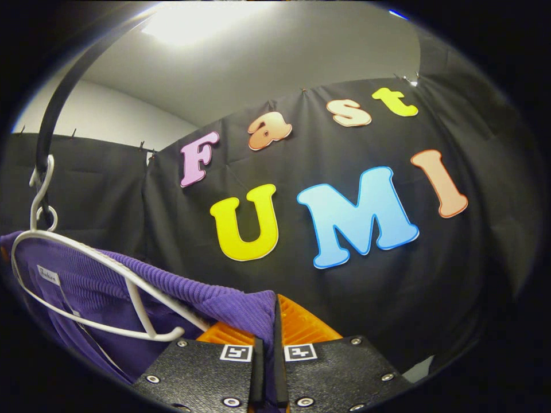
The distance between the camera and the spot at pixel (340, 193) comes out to 57.9 centimeters.
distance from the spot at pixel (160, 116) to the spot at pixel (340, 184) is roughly 237.0 centimeters
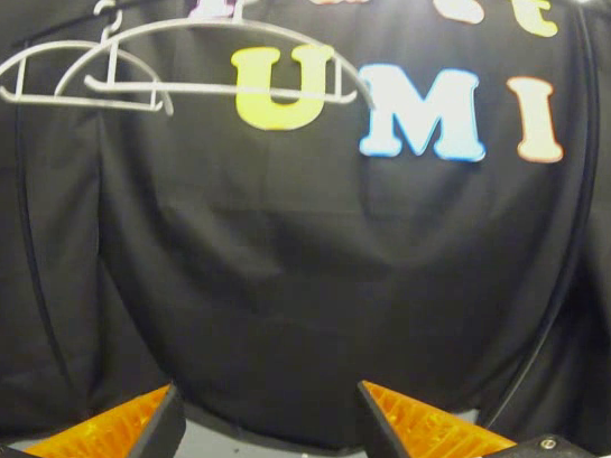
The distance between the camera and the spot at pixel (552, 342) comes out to 93.9 centimeters.
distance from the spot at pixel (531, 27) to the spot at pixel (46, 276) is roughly 186.2 centimeters
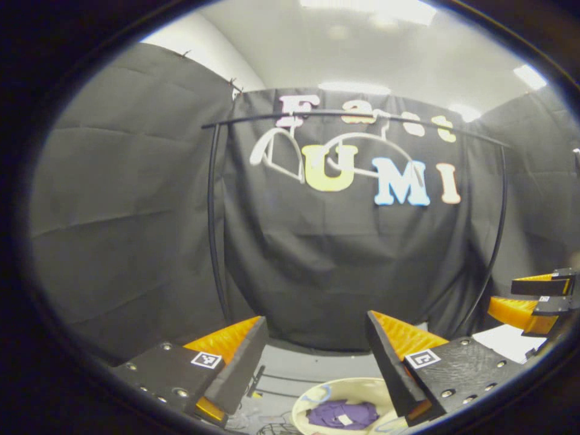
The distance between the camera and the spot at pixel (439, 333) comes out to 84.8 centimeters.
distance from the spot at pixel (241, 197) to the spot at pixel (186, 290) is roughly 68.3 centimeters
